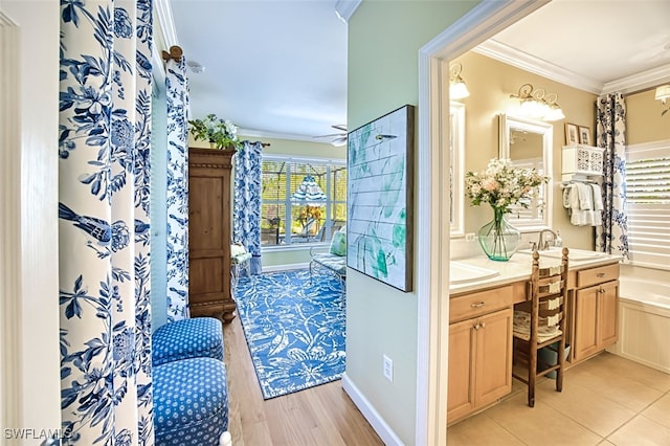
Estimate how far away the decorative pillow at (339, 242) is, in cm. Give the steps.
Opposite edges: (341, 228), (337, 255)
Real size ≈ 42.8 cm
Apparent size = √((341 − 337)² + (255 − 228)²) = 27 px
Focal length ≈ 290 px
Depth = focal length × real size ÷ apparent size = 290 × 42.8 ÷ 27 = 459.7 cm
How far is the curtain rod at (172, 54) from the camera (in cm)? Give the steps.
Opposite edges: (161, 53), (183, 53)
Real size ≈ 16.6 cm
Apparent size = 183 − 161 = 22 px
Depth = focal length × real size ÷ apparent size = 290 × 16.6 ÷ 22 = 218.8 cm
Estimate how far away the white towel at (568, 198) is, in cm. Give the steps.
Opposite edges: (570, 184), (568, 209)
Real size ≈ 25.0 cm
Apparent size = √((570 − 568)² + (209 − 184)²) = 25 px
Depth = focal length × real size ÷ apparent size = 290 × 25.0 ÷ 25 = 290.0 cm
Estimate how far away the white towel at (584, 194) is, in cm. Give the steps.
Opposite edges: (582, 183), (587, 210)
Real size ≈ 26.9 cm
Apparent size = √((587 − 582)² + (210 − 183)²) = 27 px
Depth = focal length × real size ÷ apparent size = 290 × 26.9 ÷ 27 = 288.9 cm
